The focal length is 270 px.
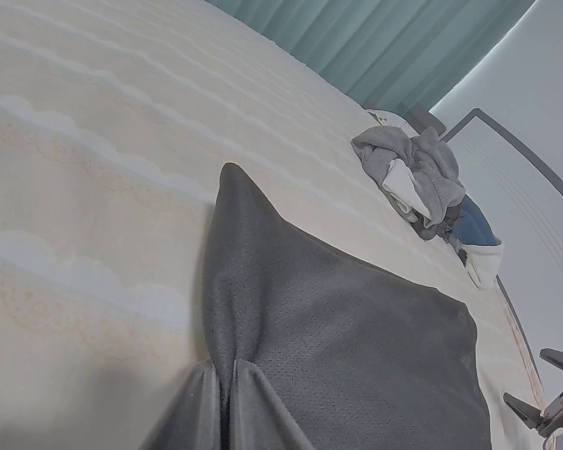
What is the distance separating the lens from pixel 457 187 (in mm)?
445

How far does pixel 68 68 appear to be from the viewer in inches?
5.51

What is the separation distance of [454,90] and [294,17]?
1.10 metres

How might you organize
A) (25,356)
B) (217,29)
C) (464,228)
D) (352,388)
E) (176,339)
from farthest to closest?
(464,228) → (217,29) → (352,388) → (176,339) → (25,356)

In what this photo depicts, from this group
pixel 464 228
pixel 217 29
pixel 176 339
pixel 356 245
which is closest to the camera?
pixel 176 339

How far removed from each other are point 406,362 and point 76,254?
0.667ft

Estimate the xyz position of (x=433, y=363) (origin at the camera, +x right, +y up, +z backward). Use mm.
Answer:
(124, -106, -190)

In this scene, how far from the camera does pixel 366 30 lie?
1.28 metres

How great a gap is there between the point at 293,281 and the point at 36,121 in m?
0.17

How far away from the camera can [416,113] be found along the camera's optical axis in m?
1.60

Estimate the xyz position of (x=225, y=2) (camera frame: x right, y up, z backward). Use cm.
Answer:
(-23.0, 115.4, -112.5)

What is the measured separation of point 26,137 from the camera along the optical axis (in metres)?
0.09

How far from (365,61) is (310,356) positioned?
1.71 meters

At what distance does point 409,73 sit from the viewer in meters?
1.48

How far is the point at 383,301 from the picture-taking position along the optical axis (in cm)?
19.0

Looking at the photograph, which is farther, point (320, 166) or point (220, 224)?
point (320, 166)

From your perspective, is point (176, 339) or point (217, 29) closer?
point (176, 339)

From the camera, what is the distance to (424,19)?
1224mm

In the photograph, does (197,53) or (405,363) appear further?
(197,53)

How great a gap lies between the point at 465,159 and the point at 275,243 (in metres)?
1.47

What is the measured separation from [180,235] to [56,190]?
0.06 metres

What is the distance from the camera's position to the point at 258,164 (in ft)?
0.73

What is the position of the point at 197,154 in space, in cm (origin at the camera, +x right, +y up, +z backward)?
(-5.7, 4.9, -17.7)
